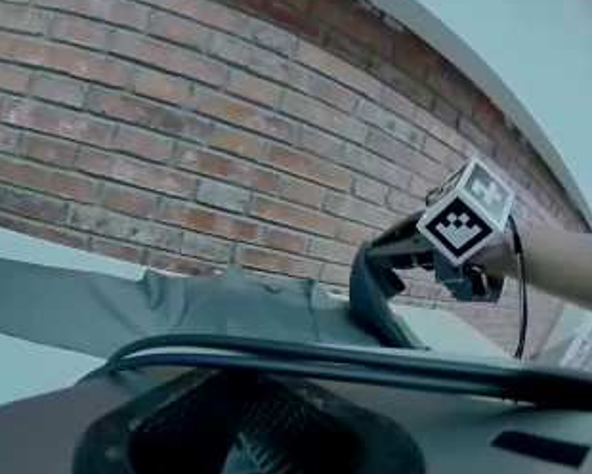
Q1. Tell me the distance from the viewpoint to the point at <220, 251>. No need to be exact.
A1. Roughly 63 centimeters.

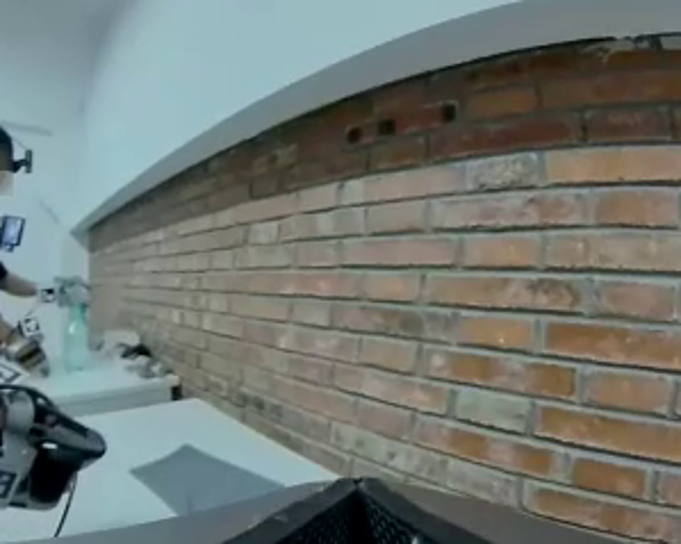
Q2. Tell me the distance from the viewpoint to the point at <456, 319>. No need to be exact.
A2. Roughly 50 centimeters.

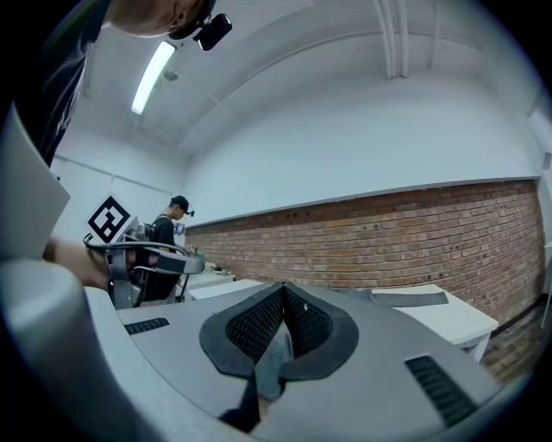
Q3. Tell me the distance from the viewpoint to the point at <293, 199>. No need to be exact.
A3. Roughly 107 centimeters.

